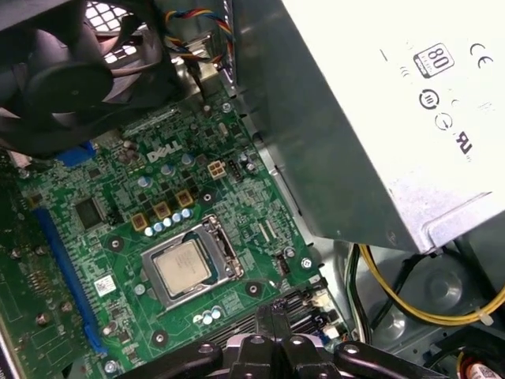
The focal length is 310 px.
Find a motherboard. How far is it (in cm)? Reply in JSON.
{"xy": [172, 236], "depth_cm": 22.4}
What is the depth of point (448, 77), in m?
0.098
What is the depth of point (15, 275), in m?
0.174
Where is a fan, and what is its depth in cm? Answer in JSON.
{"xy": [64, 96], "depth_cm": 14.0}
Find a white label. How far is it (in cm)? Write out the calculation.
Pixel: (104, 286)
Edge pixels: (96, 290), (113, 282)
Apparent size = √((113 - 96)² + (290 - 282)²) = 19 px
True size ≈ 1.4 cm
Depth = focal length × true size / apparent size = 310 × 1.4 / 19 = 22.8 cm
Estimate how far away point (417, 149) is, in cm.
9.6
